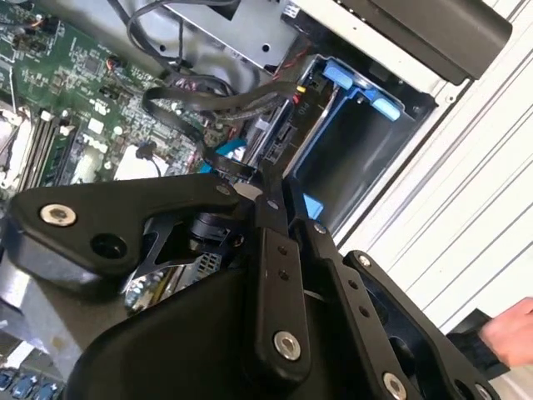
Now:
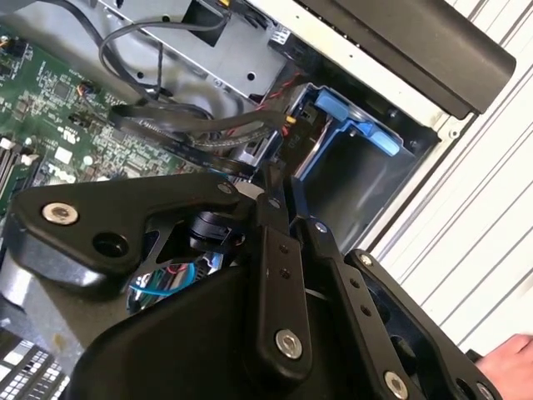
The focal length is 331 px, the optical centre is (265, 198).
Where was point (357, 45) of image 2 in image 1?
[361, 18]
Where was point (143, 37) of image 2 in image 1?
[165, 12]
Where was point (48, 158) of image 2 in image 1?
[83, 129]
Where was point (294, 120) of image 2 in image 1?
[304, 89]
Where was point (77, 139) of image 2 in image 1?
[107, 110]
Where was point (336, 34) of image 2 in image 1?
[341, 8]
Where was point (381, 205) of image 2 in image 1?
[383, 166]
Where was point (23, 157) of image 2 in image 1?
[62, 128]
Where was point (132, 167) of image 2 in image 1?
[157, 136]
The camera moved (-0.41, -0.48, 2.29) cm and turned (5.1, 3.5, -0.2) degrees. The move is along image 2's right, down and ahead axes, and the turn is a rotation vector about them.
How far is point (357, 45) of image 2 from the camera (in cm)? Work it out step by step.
Same point in image 1: (361, 18)
Lens distortion: small
With the camera's turn undone = (361, 18) rotated by (-5.1, -3.5, 0.2) degrees = (336, 57)
Shift in x = 336 − 357 = -21 px
Pixels from centre = 336 − 265 = 71 px
Depth = (focal length × move right − pixels from centre × move ahead) / shift = (331 × (-0.41) − 71 × 2.29) / (-21) = (-135.71 − 162.59) / (-21) = -298.3 / (-21) = 14.2 cm
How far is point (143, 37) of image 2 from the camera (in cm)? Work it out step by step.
Same point in image 1: (165, 12)
Lens distortion: small
With the camera's turn undone = (165, 12) rotated by (-5.1, -3.5, 0.2) degrees = (148, 45)
Shift in y = 45 − 37 = 8 px, too small to triangulate
Estimated depth ≈ 29.0 cm
